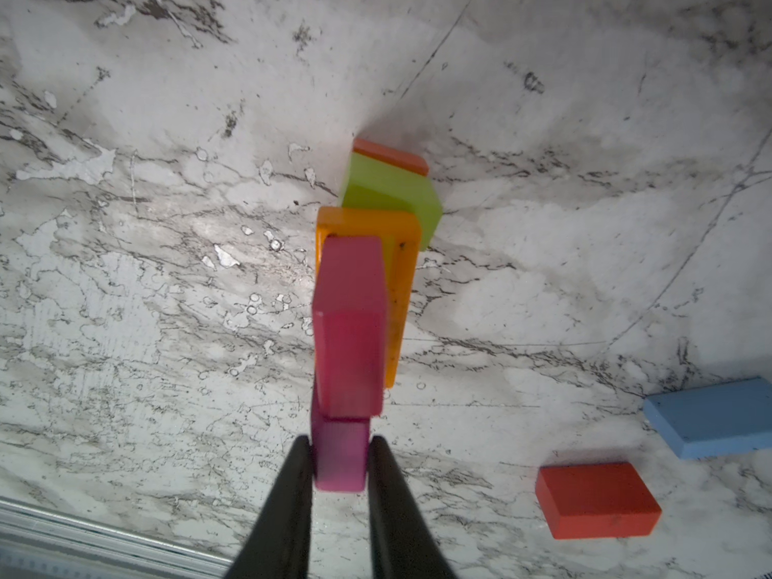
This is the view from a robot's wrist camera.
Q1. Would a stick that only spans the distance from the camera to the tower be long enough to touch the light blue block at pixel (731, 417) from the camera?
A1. no

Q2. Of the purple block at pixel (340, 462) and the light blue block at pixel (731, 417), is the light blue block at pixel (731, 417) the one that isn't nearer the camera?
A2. yes

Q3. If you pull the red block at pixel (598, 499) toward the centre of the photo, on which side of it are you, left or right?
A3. left

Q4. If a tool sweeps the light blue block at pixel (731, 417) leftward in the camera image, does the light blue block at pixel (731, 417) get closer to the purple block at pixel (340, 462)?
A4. yes

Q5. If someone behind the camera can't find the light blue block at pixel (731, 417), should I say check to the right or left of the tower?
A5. right

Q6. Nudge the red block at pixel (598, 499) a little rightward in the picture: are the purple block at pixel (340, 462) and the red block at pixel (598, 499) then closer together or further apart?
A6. further apart

